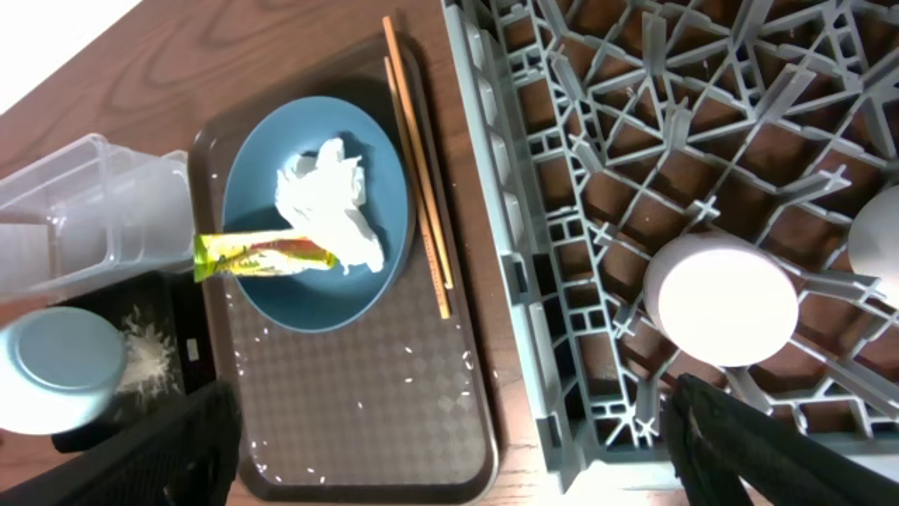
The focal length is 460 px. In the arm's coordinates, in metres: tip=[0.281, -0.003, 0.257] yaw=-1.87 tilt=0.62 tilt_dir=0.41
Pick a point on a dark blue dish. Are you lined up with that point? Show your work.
Dark blue dish: pixel (316, 301)
Where the gripper would land if it went straight down: (595, 309)
Offset right in the picture ~ -0.250 m
Offset up in the picture ~ -0.004 m
Picture right, in the arm's axes = (cos(yaw), sin(yaw)) = (cos(-1.87), sin(-1.87)) = (-0.295, -0.956)
Picture up, in the arm's axes = (-sin(yaw), cos(yaw)) = (0.956, -0.295)
Move = offset right * picture right + offset up * picture up = -0.250 * (-0.295, -0.956) + (-0.004) * (0.956, -0.295) = (0.070, 0.240) m
Goal = tip + move = (0.281, -0.003) + (0.070, 0.240) = (0.351, 0.237) m
Distance to move = sqrt(0.070**2 + 0.240**2) = 0.250 m
Lined up (within 0.02 m)? 0.250 >= 0.02, so no
